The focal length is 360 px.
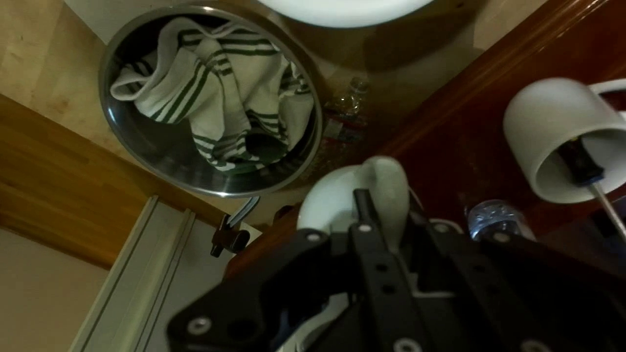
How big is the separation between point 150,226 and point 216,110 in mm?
1733

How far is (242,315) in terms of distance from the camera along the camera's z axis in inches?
3.42

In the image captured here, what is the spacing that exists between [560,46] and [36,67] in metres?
0.663

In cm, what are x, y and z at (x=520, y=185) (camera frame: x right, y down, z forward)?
(24.6, 0.9, 43.3)

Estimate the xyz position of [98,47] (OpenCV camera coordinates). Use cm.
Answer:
(-30.7, -18.3, 50.7)

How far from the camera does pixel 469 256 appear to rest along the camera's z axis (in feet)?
0.342

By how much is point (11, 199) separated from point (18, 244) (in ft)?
1.199

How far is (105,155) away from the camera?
6.030 ft

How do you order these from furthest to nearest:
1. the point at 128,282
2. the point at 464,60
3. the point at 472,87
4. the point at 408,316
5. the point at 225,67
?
the point at 128,282 > the point at 464,60 > the point at 225,67 > the point at 472,87 > the point at 408,316

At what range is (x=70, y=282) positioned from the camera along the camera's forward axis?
2326 millimetres

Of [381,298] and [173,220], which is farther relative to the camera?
[173,220]

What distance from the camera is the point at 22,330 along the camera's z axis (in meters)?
2.033

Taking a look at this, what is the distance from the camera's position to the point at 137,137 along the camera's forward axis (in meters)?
0.461

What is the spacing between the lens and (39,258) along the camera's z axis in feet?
7.535

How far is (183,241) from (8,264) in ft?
3.762

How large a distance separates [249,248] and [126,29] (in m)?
0.368

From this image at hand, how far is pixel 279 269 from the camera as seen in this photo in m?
0.103

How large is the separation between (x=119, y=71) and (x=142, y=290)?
1.606 meters

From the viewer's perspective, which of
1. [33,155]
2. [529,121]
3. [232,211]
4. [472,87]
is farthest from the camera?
[33,155]

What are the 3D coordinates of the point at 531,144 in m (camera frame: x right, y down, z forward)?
(0.192, -0.029, 0.319)

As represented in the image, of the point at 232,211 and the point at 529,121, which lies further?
the point at 232,211

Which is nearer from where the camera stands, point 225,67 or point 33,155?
point 225,67

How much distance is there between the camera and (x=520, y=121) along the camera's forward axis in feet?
1.105
